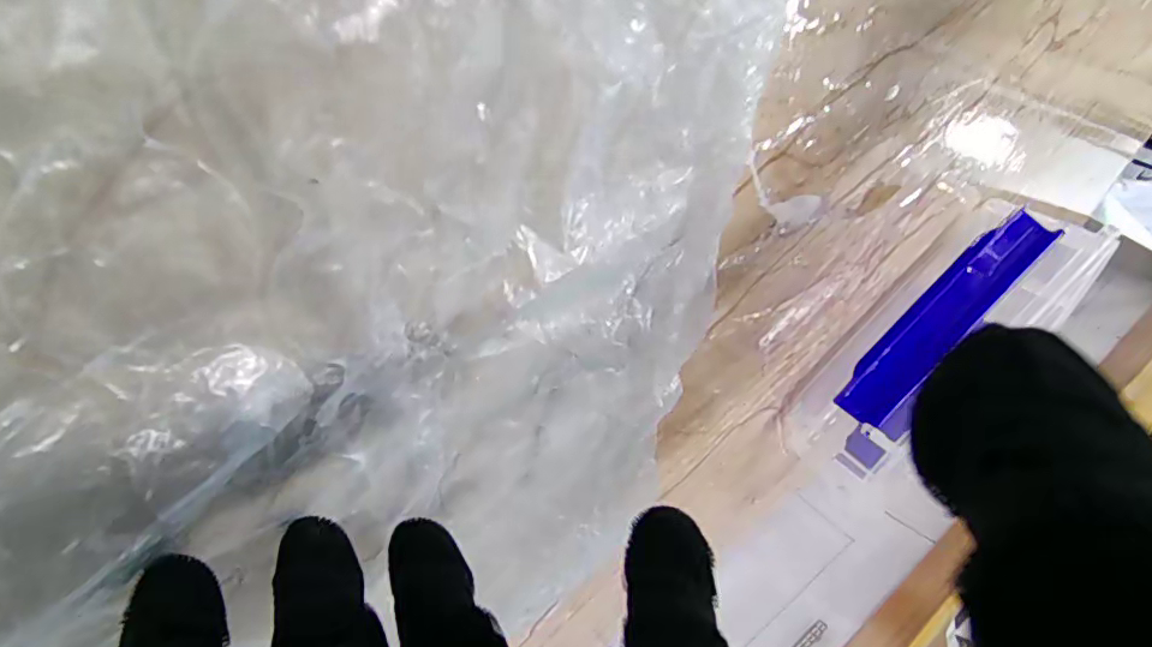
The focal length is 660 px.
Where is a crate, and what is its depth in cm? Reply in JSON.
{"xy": [939, 310], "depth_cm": 38.0}
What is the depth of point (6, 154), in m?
0.088
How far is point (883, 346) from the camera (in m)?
0.380
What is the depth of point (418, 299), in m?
0.133
